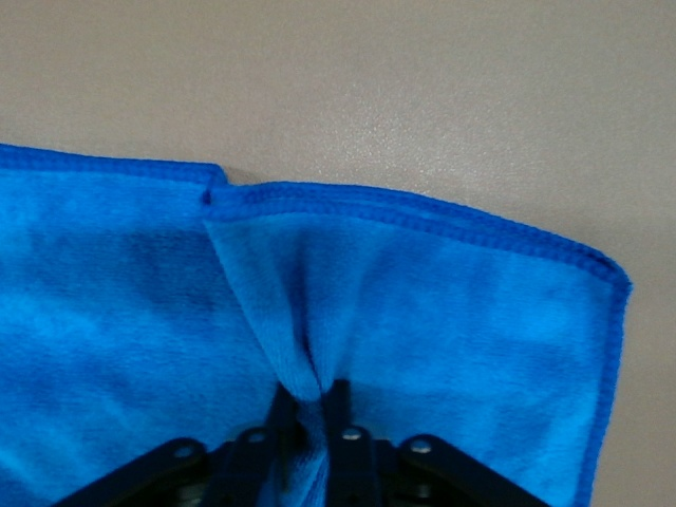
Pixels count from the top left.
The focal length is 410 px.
How far into the scene is pixel 20,413, counting from the camera? [cm] Leave out the unit.
=> 14.2
So how far away from us is pixel 345,31 in this picture? [cm] Leave out the unit.
=> 13.7
What's the camera depth reading for pixel 276,444? [cm] Leave out the unit.
=> 11.7
Tell me the distance from the viewpoint to pixel 515,365. [cm] Leave out the unit.
=> 14.2
